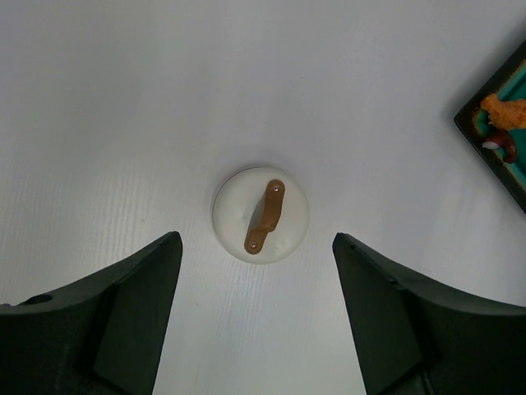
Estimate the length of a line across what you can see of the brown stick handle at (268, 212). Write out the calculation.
Real size ≈ 8.1 cm
Opposite edges: (251, 253), (281, 182)
Size in pixels = √((281 - 251)² + (253 - 182)²) = 77 px
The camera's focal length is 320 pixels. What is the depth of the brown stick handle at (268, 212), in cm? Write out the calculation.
Distance from the camera = focal length × real size / size in pixels = 320 × 8.1 / 77 = 33.7 cm
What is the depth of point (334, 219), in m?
0.382
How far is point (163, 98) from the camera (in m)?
0.333
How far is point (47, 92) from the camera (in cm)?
31.1
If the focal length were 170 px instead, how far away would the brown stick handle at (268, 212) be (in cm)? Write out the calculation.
Distance from the camera = focal length × real size / size in pixels = 170 × 8.1 / 77 = 17.9 cm
